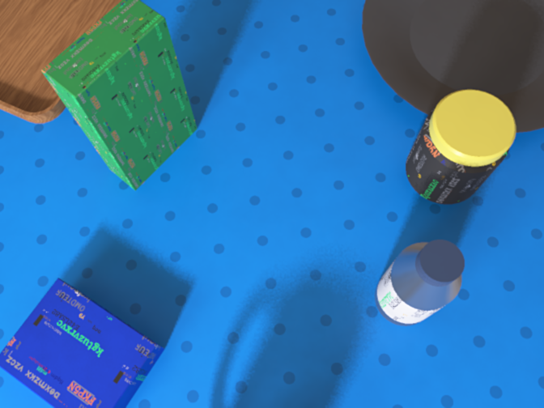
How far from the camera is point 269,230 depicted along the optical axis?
50.3cm

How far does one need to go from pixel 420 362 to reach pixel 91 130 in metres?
0.338

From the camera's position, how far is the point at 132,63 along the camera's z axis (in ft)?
1.287

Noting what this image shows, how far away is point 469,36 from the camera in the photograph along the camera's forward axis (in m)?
0.578

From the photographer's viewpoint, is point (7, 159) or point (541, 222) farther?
point (7, 159)

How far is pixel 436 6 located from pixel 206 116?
0.288m

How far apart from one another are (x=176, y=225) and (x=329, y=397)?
209 millimetres

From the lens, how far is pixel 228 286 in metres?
0.483

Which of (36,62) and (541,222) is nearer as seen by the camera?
(541,222)

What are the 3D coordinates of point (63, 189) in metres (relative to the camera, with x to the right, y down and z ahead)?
(-0.210, -0.015, 0.522)

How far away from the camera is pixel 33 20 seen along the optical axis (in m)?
0.598

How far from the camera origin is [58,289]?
448 millimetres

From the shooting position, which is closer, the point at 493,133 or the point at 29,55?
the point at 493,133

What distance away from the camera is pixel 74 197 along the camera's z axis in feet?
1.701

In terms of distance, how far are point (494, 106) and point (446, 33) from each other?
0.577ft

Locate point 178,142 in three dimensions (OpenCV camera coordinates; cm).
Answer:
(-9.5, -6.2, 53.0)

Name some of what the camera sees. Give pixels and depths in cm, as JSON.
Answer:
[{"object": "bottle", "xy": [420, 282], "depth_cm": 37.5}, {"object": "box", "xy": [126, 91], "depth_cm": 40.7}, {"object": "jar", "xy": [460, 146], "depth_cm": 42.6}]

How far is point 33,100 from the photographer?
21.95 inches
